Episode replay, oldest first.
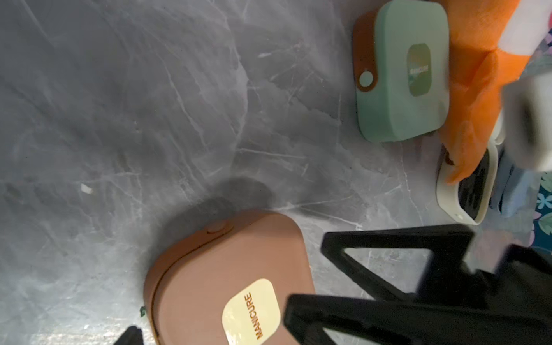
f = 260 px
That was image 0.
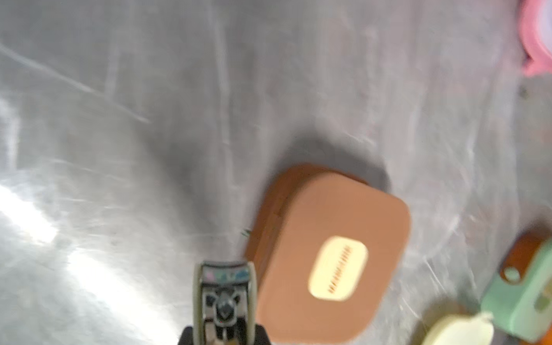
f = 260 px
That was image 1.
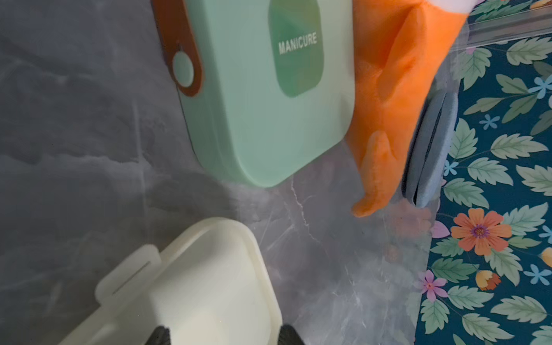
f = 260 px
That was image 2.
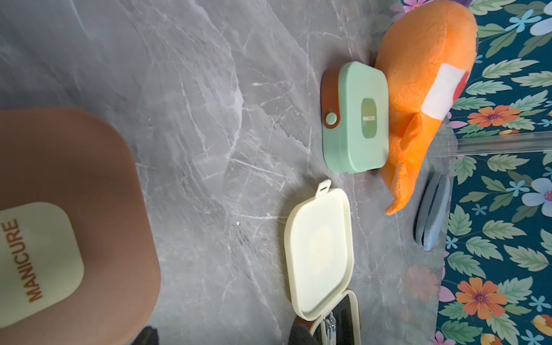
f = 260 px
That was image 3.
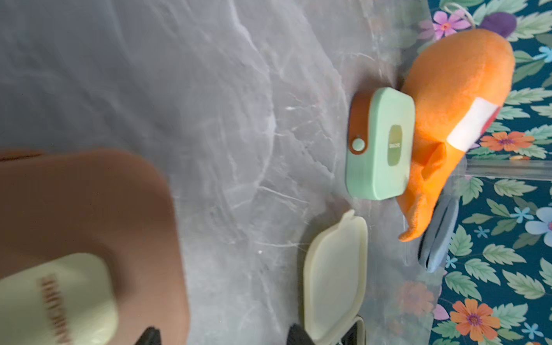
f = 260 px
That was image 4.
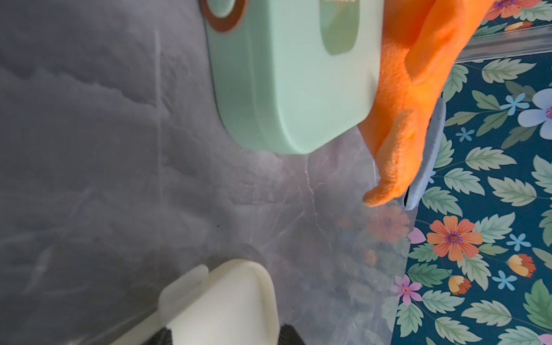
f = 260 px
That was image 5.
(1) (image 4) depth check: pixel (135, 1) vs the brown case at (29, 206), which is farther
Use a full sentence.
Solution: Of the two, pixel (135, 1) and the brown case at (29, 206), the farther is pixel (135, 1).
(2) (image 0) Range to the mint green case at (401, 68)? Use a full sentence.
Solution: The mint green case at (401, 68) is at a depth of 24.5 cm.
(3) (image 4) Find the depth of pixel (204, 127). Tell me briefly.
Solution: The camera is separated from pixel (204, 127) by 15.4 cm.
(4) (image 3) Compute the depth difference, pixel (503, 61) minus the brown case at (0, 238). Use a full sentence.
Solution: Measured from the camera, pixel (503, 61) sits behind the brown case at (0, 238) by 49.8 cm.
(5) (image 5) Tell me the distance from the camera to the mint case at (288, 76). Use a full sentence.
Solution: The camera is separated from the mint case at (288, 76) by 9.0 cm.
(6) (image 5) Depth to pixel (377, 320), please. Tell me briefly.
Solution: From the lens, pixel (377, 320) is about 41.8 cm away.
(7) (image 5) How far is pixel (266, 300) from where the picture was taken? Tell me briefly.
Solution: Judging by eye, pixel (266, 300) is 14.0 cm from the camera.
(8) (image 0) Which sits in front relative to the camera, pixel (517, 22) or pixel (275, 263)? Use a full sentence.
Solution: Comparing how far pixel (517, 22) and pixel (275, 263) are from the camera, the nearer is pixel (275, 263).
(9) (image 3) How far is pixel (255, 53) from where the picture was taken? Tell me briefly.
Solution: From the lens, pixel (255, 53) is about 22.1 cm away.
